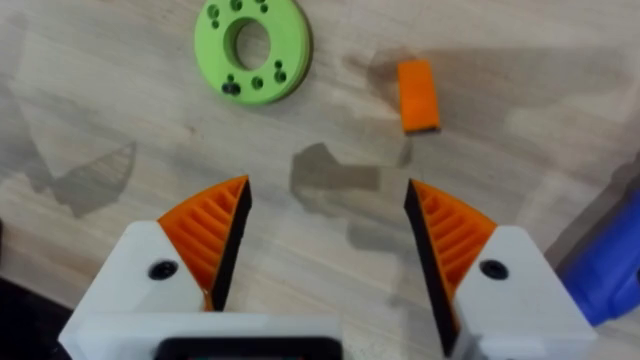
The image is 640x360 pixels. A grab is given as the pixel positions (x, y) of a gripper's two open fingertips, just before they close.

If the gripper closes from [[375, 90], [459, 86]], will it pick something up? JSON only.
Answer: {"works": true}

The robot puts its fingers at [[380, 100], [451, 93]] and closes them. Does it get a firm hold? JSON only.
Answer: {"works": true}

